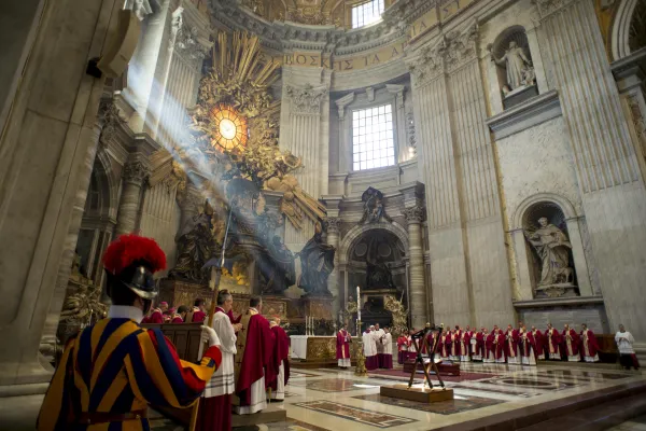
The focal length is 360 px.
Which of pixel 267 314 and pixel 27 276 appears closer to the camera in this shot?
pixel 27 276

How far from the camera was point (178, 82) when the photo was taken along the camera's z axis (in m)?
13.4

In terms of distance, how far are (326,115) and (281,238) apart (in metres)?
6.84

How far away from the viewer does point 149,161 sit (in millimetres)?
10969

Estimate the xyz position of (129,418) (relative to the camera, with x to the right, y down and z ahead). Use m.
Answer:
(-0.71, 0.75, 1.35)

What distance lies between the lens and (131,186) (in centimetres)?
1030

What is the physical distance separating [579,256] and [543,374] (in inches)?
164

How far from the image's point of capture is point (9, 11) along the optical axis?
1763 mm

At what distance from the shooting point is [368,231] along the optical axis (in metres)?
15.8

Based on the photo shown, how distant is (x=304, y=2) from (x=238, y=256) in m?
14.8

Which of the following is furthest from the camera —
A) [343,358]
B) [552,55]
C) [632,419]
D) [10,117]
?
[552,55]

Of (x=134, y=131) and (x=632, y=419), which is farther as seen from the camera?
(x=134, y=131)

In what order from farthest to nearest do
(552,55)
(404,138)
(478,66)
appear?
(404,138), (478,66), (552,55)

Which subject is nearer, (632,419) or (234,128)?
(632,419)

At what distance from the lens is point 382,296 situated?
14383 millimetres

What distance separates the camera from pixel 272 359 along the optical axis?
4.13 m

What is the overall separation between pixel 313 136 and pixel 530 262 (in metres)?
10.6

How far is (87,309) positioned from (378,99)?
15045 millimetres

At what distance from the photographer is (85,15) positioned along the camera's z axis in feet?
8.82

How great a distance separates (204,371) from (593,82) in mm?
12312

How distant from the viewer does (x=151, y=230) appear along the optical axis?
10.8m

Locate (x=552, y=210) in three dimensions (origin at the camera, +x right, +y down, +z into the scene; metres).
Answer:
(6.91, -0.15, 10.96)

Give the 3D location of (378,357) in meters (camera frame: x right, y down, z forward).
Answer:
(1.42, 3.62, 9.32)
